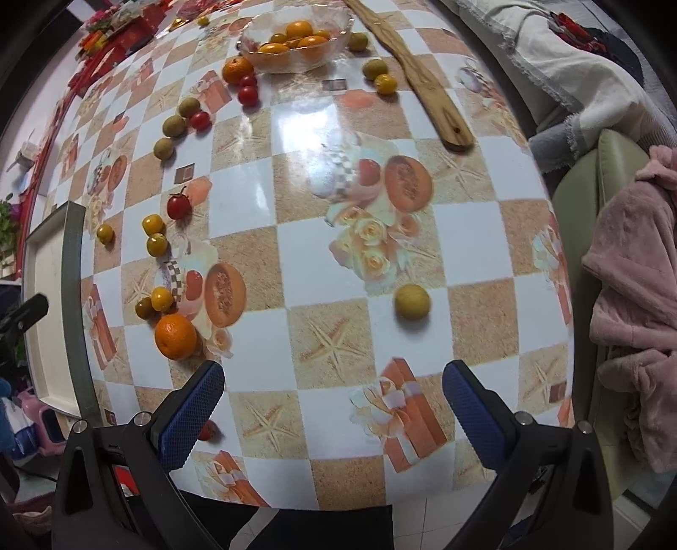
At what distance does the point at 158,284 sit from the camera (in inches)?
8.25

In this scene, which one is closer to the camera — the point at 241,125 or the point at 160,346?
the point at 160,346

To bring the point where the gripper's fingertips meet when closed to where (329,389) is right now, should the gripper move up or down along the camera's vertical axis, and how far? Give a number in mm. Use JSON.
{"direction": "down", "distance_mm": 41}

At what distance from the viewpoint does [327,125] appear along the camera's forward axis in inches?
7.97

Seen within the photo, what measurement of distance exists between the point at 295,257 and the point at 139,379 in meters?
0.213

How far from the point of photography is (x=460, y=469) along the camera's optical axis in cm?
17.2

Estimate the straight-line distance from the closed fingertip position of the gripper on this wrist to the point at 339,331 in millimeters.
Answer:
64

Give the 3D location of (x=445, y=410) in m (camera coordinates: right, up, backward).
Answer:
(0.092, -0.098, -0.181)

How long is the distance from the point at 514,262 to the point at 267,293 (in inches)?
8.09

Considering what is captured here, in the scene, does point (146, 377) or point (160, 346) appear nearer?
point (160, 346)

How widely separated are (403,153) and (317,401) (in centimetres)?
21.7

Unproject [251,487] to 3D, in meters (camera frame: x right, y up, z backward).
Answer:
(-0.077, -0.190, -0.188)

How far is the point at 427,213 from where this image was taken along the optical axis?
19.1cm

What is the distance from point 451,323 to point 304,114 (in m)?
0.227

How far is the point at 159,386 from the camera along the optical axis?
205 mm

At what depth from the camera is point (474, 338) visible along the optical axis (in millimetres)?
182

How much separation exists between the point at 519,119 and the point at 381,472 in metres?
0.372

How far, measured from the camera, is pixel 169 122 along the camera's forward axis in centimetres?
19.6

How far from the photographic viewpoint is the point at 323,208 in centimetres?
19.8

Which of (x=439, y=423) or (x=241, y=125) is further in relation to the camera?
(x=241, y=125)

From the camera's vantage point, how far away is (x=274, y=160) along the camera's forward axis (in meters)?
0.204

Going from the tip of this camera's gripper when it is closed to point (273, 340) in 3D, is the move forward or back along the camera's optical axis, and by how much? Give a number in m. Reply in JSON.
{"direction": "forward", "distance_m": 0.068}

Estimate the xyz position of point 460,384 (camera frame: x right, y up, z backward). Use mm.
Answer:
(49, -37, -86)

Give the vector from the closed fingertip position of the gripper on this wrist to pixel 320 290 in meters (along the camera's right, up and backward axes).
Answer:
(-0.010, 0.036, -0.067)

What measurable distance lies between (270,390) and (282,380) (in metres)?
0.015
